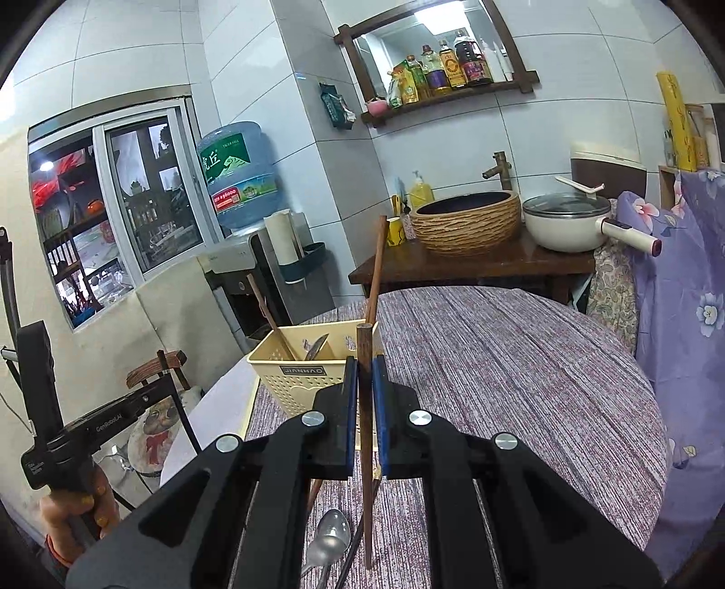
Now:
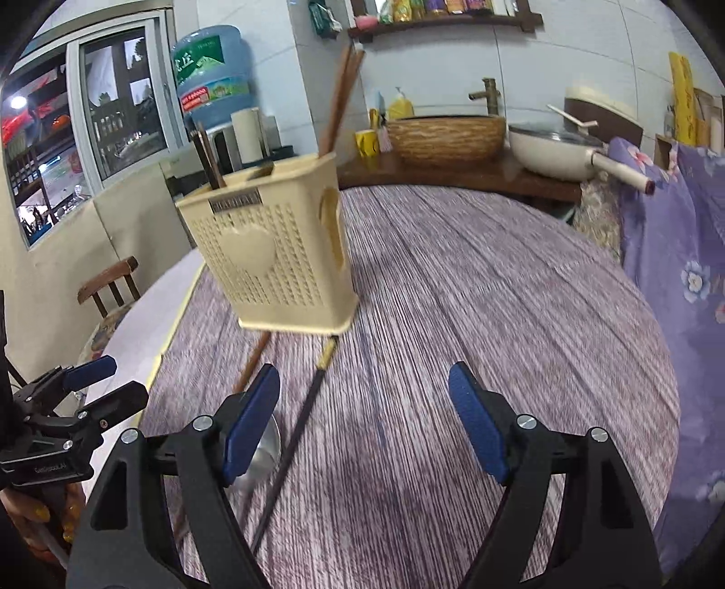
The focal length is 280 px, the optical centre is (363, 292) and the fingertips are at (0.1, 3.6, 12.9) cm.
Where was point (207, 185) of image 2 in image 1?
[266, 328]
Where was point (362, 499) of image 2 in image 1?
[409, 566]
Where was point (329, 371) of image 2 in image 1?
[382, 480]
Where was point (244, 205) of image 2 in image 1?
[312, 374]
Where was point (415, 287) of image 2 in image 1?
[446, 405]
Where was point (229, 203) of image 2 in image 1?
[298, 371]
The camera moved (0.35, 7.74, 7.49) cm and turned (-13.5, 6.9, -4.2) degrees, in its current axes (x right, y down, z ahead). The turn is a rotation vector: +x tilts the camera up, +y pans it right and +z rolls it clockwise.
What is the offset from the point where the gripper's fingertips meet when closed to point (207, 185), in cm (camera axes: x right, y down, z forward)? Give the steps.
Match in image 1: (266, 328)
Lens distortion: too large to triangulate
Estimated depth ≈ 24.1 cm
Right of the camera ≈ -16.1 cm
Down from the camera ≈ -11.1 cm
Offset = (right, down, depth) - fingertips = (-16.1, -11.1, 24.1) - (0.1, 3.6, 12.9) = (-16.2, -14.7, 11.2) cm
Between the fingers? no
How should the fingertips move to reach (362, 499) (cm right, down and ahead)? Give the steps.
Match in image 1: (409, 566)
Lens distortion: too large to triangulate
Estimated depth ≈ 13.9 cm
Right of the camera ≈ 0.0 cm
Down from the camera ≈ 12.9 cm
Offset = (right, down, depth) - fingertips = (0.0, 12.9, 13.9) - (0.1, 3.6, 12.9) = (-0.1, 9.3, 1.0) cm
Between the fingers? no
